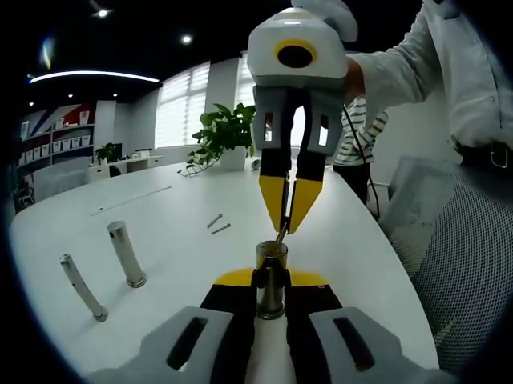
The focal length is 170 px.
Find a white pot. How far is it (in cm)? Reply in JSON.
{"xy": [232, 160], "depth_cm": 81.5}
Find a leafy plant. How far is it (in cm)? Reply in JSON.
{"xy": [227, 128], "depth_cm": 76.2}
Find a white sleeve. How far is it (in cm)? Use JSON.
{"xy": [385, 78], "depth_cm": 13.3}
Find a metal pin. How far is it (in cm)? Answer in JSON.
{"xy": [136, 278], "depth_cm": 11.4}
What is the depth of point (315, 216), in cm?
31.8
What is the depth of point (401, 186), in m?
0.256
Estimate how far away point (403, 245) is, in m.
0.202
